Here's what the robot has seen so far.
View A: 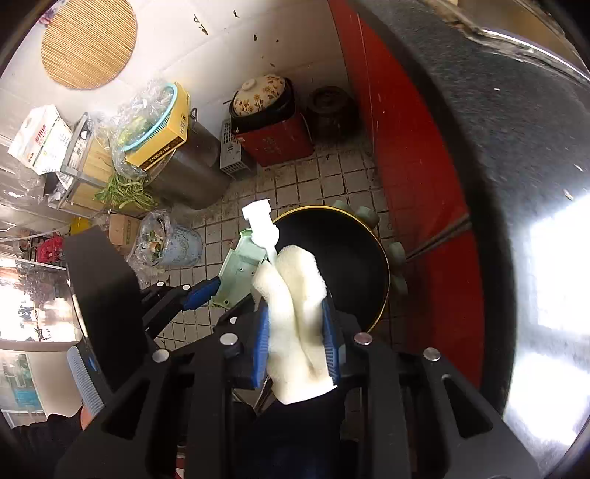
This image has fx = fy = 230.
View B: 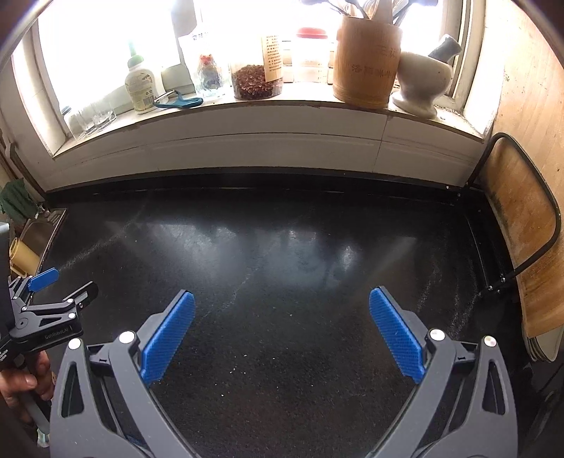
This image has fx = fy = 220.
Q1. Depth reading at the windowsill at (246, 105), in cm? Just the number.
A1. 28.9

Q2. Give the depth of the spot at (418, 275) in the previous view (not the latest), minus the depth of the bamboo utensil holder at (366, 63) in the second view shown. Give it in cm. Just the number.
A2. 20.3

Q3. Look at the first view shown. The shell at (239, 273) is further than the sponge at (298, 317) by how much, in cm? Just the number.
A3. 10.4

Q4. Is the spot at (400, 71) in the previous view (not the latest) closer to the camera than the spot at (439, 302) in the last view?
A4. Yes

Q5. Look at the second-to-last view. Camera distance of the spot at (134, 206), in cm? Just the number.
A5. 83.7

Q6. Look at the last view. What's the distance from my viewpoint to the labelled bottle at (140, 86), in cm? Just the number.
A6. 26.8

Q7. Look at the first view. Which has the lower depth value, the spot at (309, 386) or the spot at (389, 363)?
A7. spot at (389, 363)

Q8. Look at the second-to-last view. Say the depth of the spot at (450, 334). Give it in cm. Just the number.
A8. 22.5

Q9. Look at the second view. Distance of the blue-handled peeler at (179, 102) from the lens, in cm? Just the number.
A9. 29.8

